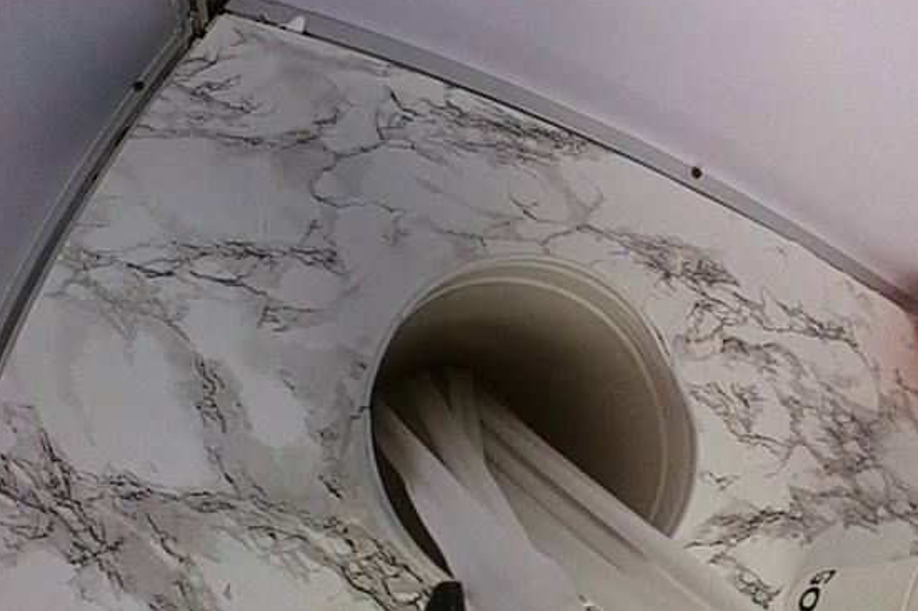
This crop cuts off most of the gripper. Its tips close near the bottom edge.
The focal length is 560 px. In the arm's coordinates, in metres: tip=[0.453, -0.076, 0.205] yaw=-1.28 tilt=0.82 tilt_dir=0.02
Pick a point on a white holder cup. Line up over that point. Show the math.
White holder cup: at (587, 358)
Going straight down, the gripper lands at: (382, 543)
Offset right in the image ≈ 0.062 m
Offset up in the image ≈ 0.071 m
Image right, in the arm's axes = (cos(yaw), sin(yaw)) = (cos(-1.28), sin(-1.28)) = (0.287, -0.958)
Image up, in the arm's axes = (-sin(yaw), cos(yaw)) = (0.958, 0.287)
Move = offset right × image right + offset up × image up = 0.062 × (0.287, -0.958) + 0.071 × (0.958, 0.287) = (0.086, -0.039) m
New position = tip + move = (0.453, -0.076) + (0.086, -0.039) = (0.539, -0.115) m
Length of the move = √(0.086² + (-0.039)²) = 0.094 m
Lined up before the move (within 0.02 m)? 0.094 ≥ 0.02, so no
